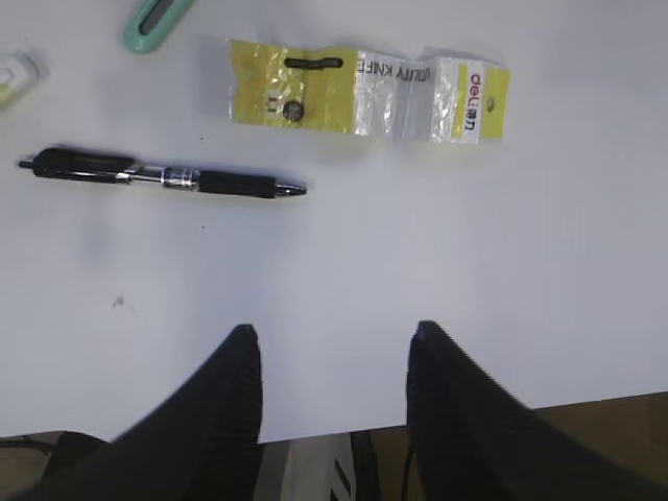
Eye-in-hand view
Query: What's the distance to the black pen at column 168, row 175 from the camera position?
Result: Approx. 10.2 in
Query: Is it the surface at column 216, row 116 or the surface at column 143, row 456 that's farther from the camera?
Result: The surface at column 216, row 116
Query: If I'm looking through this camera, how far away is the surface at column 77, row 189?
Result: Approx. 10.7 in
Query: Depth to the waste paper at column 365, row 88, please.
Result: Approx. 9.5 in
